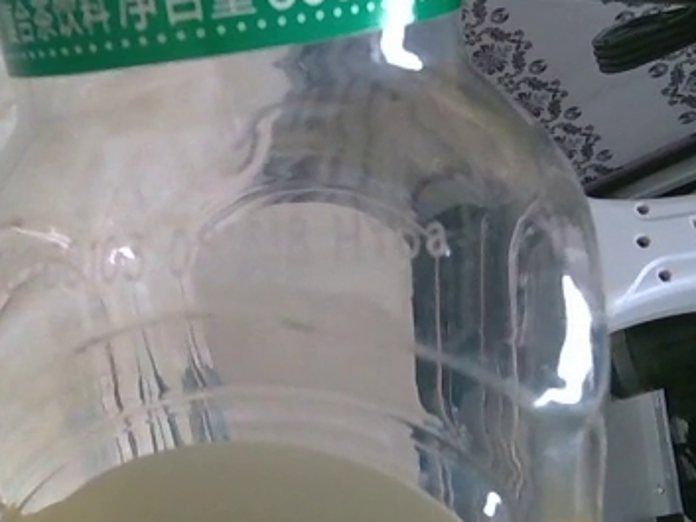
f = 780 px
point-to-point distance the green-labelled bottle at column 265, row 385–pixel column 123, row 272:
1.6 cm
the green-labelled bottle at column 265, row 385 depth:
6.5 cm
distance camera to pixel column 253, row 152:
6.9 cm
